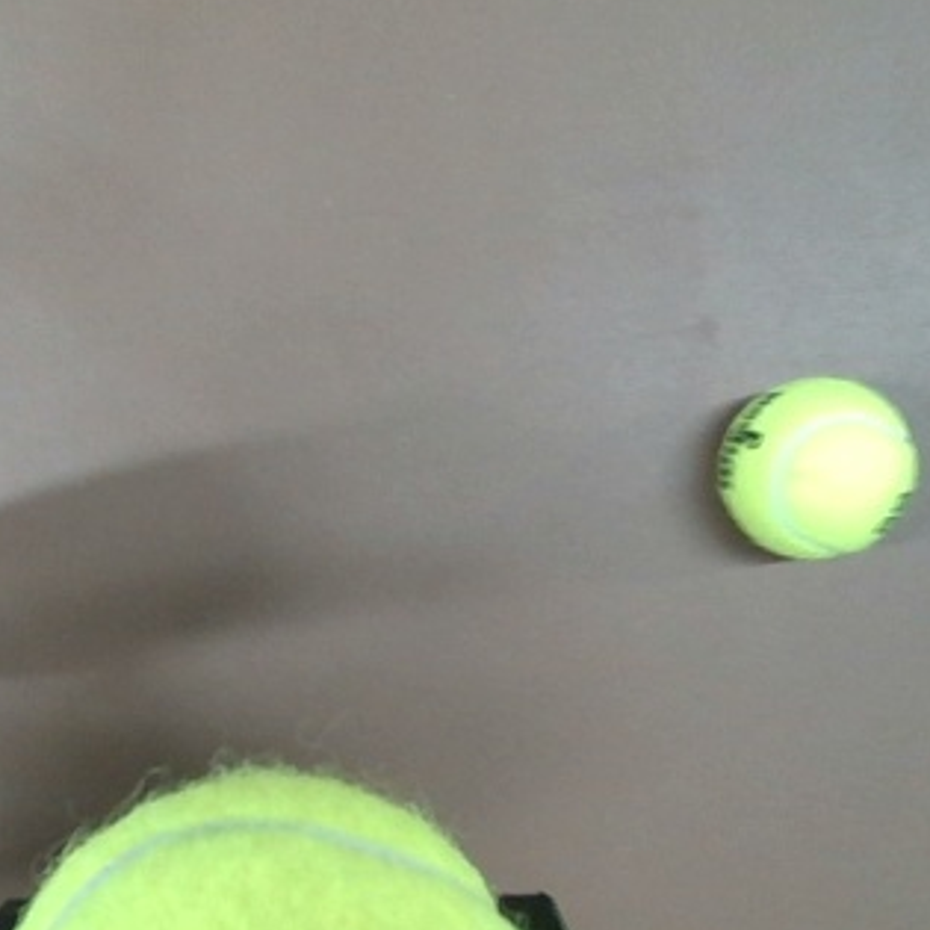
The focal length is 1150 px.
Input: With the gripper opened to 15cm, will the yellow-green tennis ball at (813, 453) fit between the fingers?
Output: yes
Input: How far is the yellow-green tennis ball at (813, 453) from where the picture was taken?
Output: 404mm
